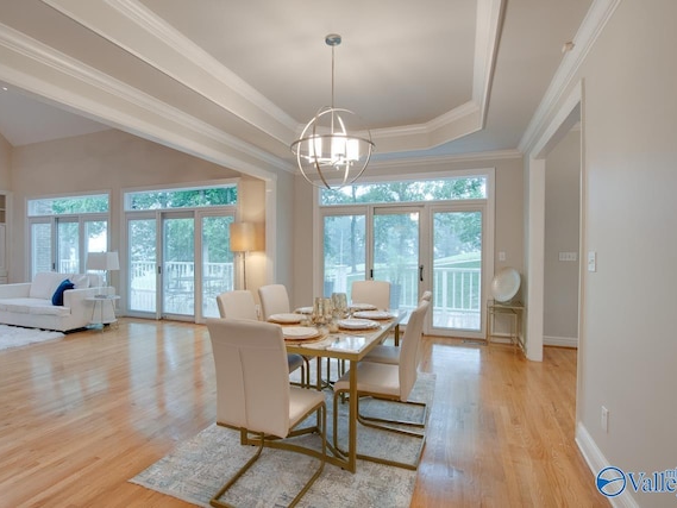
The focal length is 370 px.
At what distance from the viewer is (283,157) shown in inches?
204

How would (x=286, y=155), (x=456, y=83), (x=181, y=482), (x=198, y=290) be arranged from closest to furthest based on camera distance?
(x=181, y=482) → (x=456, y=83) → (x=286, y=155) → (x=198, y=290)

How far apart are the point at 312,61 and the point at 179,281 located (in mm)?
4696

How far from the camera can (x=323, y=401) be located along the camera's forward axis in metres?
2.09

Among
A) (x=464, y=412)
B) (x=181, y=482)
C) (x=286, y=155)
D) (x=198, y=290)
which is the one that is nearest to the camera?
(x=181, y=482)

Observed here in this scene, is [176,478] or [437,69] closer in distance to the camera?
[176,478]

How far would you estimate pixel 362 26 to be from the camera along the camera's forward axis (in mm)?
2694

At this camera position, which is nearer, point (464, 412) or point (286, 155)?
point (464, 412)

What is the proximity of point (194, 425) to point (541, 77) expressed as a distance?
3735mm

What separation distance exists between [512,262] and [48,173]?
8.65 m

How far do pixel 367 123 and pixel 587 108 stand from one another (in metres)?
2.73

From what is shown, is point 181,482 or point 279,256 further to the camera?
point 279,256

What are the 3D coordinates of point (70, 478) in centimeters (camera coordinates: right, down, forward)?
(-149, 125, 201)

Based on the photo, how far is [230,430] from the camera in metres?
2.59

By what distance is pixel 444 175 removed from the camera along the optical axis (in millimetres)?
5229

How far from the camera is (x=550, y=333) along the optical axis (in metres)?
4.92

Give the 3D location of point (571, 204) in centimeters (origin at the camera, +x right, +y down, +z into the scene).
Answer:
(298, -64, 474)

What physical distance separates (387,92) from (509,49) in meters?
1.47

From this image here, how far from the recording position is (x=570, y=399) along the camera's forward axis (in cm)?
317

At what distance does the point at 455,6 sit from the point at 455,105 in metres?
1.71

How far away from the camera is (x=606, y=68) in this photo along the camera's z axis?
2052mm

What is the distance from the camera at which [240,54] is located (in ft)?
9.88

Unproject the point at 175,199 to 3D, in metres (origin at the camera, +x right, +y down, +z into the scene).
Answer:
(-2.89, -0.97, 6.41)
